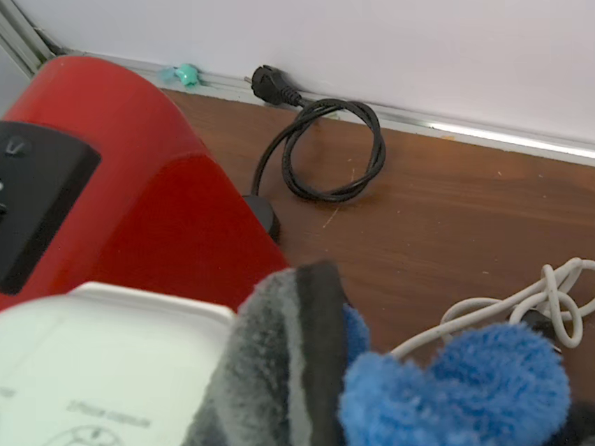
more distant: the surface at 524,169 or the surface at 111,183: The surface at 524,169
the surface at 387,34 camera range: 0.46 m
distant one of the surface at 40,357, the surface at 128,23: The surface at 128,23
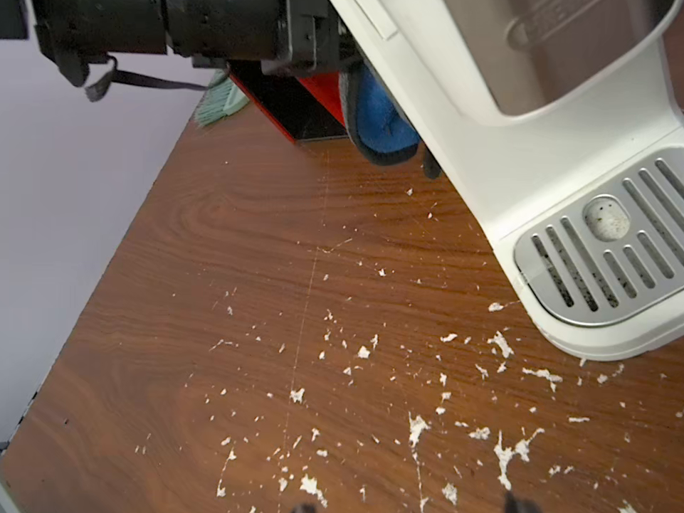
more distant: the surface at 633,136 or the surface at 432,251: The surface at 432,251
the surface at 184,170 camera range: 0.66 m
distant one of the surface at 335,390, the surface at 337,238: The surface at 337,238
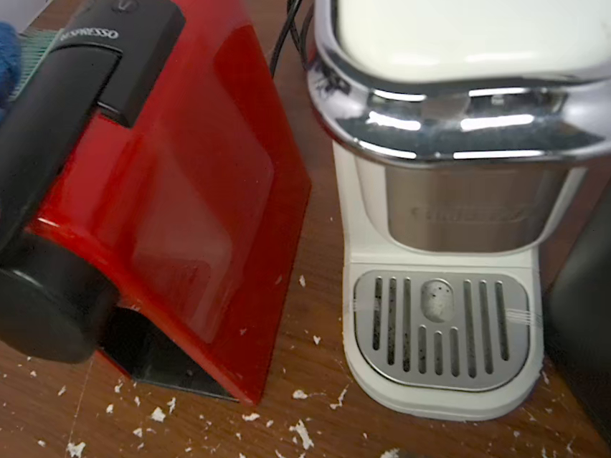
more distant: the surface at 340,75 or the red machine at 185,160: The red machine at 185,160
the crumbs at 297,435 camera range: 0.31 m
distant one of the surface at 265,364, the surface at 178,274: The surface at 265,364
